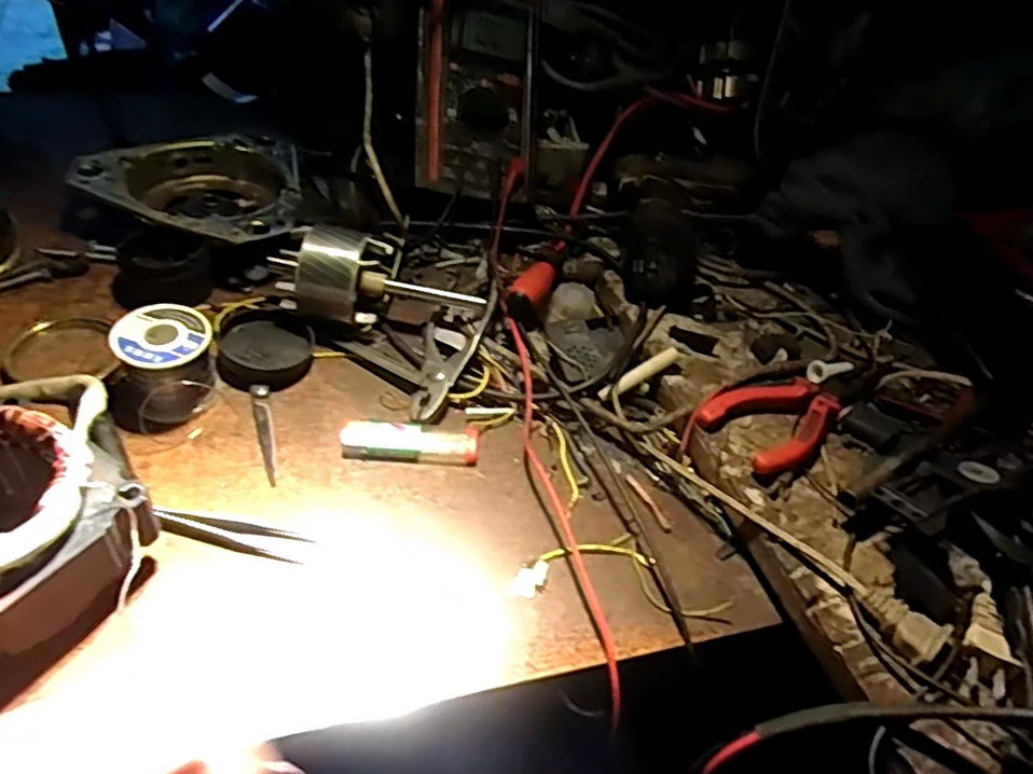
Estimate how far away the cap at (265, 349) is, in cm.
46.5
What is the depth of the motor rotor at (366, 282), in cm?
48.8
